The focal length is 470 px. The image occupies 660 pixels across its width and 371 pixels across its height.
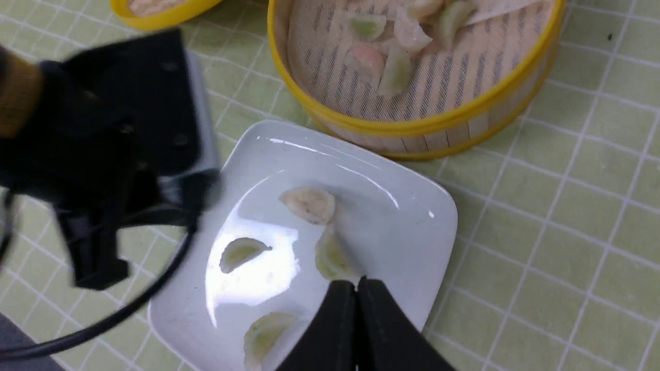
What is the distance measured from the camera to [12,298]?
0.512m

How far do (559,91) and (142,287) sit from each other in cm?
43.5

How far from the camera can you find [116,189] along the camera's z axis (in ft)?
0.775

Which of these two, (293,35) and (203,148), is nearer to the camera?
(203,148)

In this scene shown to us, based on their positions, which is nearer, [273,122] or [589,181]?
[589,181]

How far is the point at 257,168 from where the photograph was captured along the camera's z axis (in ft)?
1.524

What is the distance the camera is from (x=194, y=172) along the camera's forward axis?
0.221 m

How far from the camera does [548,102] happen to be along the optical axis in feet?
1.344

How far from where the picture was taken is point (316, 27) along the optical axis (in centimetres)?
46.0

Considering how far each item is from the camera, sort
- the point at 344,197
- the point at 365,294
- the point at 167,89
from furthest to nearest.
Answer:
the point at 344,197, the point at 167,89, the point at 365,294

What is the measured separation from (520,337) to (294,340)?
18.4 centimetres

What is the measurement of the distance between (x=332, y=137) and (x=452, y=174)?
0.115 meters

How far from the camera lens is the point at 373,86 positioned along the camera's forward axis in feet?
1.404

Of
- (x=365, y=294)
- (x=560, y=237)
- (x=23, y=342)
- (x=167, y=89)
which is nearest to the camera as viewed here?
(x=365, y=294)

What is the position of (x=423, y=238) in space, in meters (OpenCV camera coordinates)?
(0.071, 0.038, 0.397)

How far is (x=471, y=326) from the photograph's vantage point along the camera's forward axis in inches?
14.74

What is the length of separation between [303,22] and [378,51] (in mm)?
87

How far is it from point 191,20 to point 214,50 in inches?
2.31

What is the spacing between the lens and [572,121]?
39.9 centimetres

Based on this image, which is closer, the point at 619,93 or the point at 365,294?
the point at 365,294

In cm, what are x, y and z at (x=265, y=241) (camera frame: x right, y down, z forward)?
(-7.0, 4.5, 44.1)

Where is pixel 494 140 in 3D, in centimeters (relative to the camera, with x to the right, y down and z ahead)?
(13.6, -4.7, 41.3)
